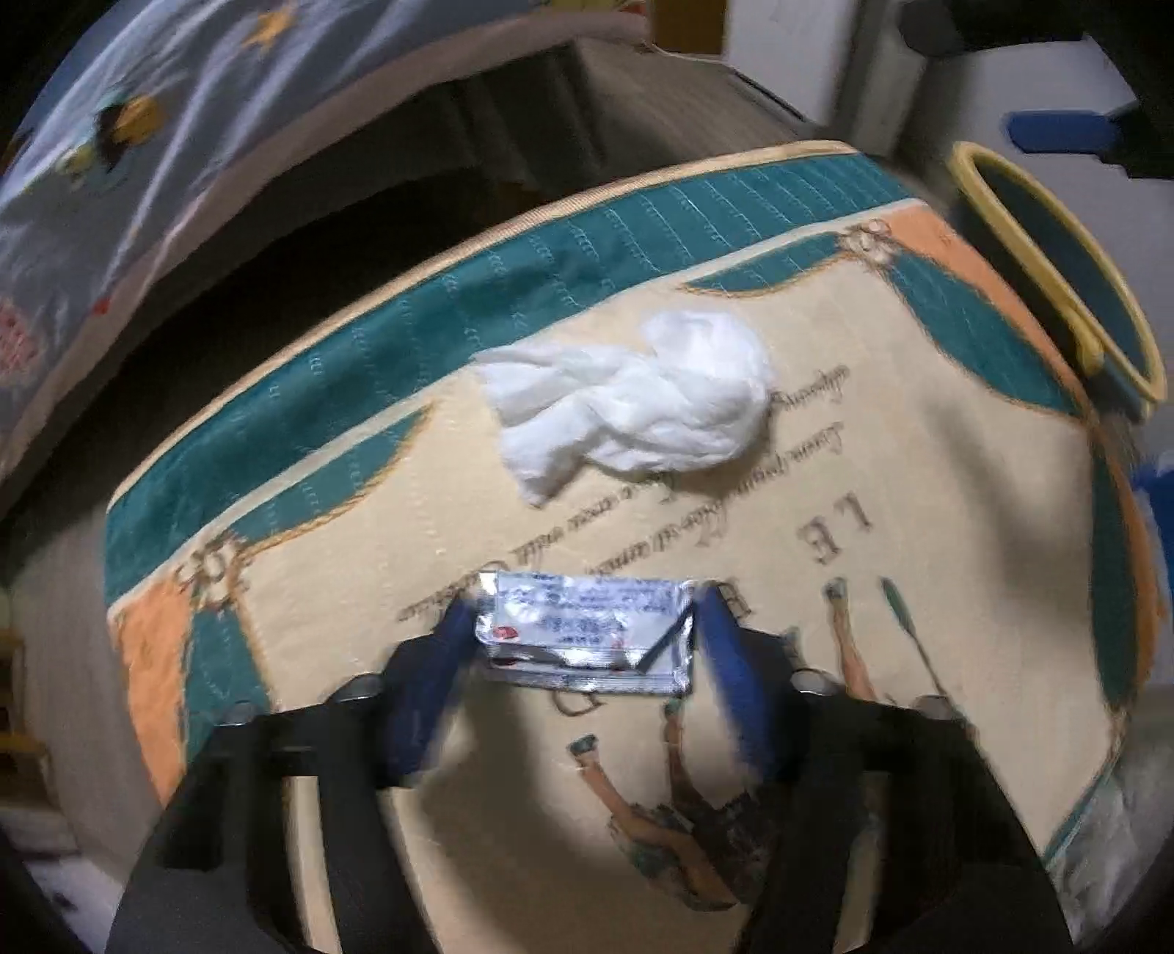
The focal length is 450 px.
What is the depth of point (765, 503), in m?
0.129
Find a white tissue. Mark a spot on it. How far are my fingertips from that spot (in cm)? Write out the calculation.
Where the fingertips would meet: at (587, 603), depth ≈ 13.1 cm
White tissue: at (687, 405), depth ≈ 12.1 cm
Forward = object depth - fingertip depth = 12.1 - 13.1 = -1.0 cm
Right of the fingertips ≈ 2.7 cm
Down from the fingertips ≈ -5.7 cm
Total distance = √(forward² + right² + down²) = √((-1.0)² + 2.7² + (-5.7)²) = 6.4 cm
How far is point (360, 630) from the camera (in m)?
0.121
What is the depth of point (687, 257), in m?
0.163
